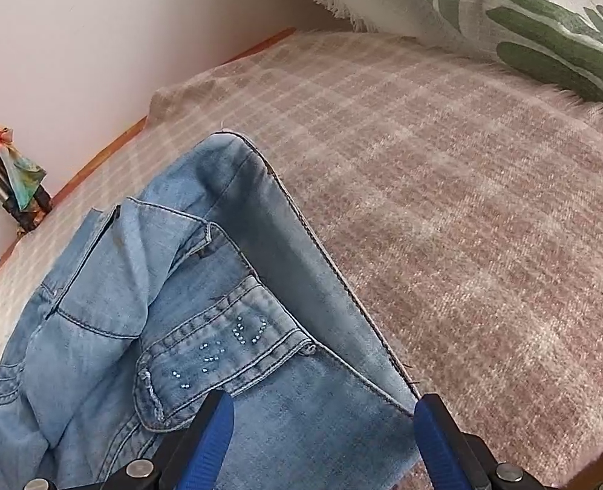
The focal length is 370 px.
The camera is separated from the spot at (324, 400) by 13.6 centimetres.
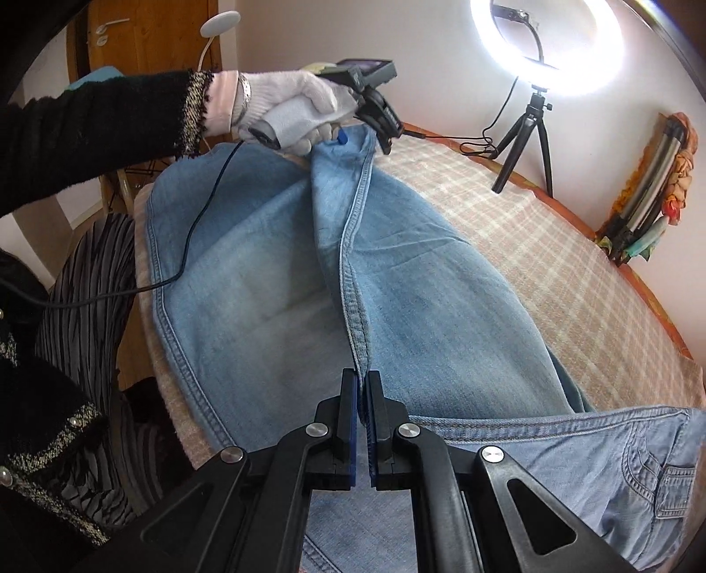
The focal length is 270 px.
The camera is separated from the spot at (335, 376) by 17.5 centimetres.
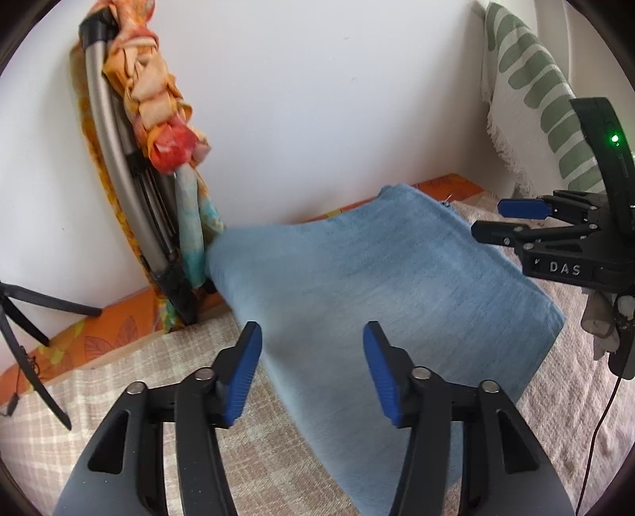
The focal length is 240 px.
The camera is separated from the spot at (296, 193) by 28.9 centimetres.
